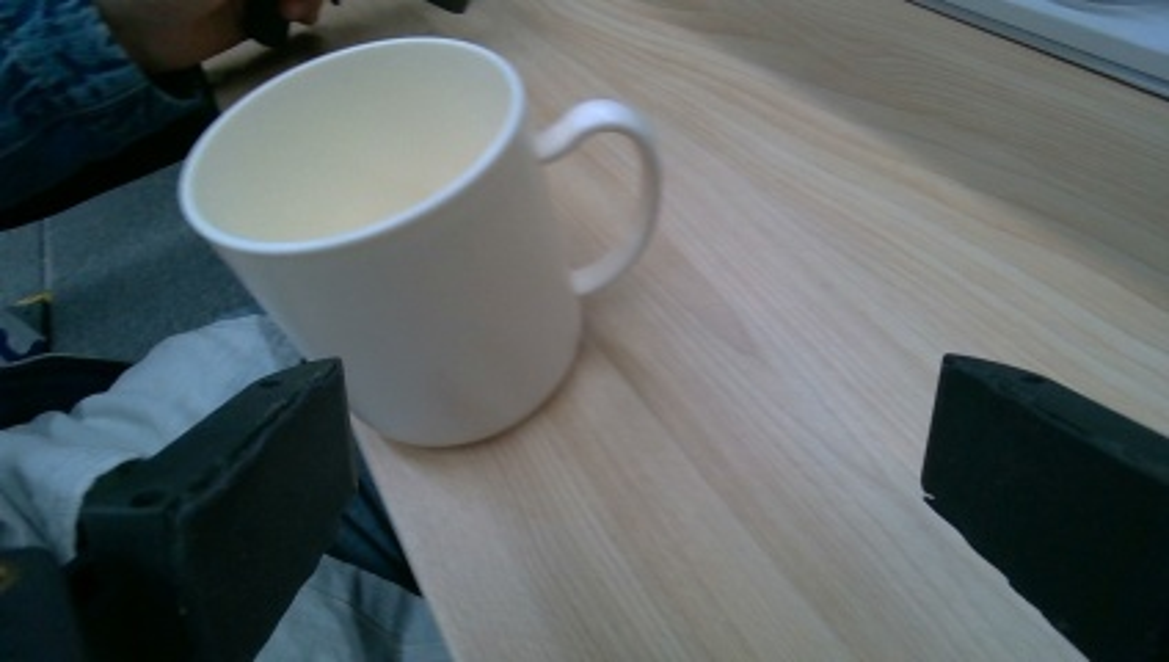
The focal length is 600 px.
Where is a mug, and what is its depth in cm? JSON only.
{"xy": [392, 235], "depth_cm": 12.5}
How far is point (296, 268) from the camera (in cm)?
12.8
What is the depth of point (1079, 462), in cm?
6.1
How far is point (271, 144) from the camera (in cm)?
17.1
